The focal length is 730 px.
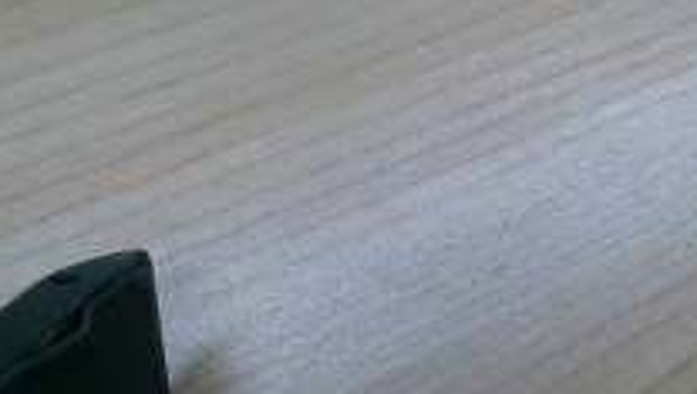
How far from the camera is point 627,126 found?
0.116 m

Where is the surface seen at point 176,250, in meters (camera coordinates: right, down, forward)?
(-0.025, 0.008, 0.113)

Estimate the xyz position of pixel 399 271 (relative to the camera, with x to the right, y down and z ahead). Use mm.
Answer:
(8, 11, 107)

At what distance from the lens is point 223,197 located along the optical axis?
11.7cm

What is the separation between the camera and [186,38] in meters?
0.133

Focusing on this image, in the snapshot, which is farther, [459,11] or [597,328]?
[459,11]

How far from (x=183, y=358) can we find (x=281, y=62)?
0.053 metres

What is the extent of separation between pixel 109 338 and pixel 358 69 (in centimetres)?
6.6

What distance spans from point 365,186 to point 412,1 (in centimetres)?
3.9

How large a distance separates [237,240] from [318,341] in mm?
21

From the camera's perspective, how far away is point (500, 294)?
0.104 m

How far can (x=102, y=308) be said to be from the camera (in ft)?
0.254

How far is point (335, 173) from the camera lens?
0.383 feet

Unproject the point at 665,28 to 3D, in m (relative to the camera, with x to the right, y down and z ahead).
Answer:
(0.056, -0.030, 0.125)

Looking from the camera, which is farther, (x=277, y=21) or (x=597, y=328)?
(x=277, y=21)

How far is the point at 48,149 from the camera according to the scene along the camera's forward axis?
0.409 feet

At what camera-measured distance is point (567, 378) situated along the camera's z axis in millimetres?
97

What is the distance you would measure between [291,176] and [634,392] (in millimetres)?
61

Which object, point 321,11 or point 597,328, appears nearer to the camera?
point 597,328

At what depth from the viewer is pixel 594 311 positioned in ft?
0.332
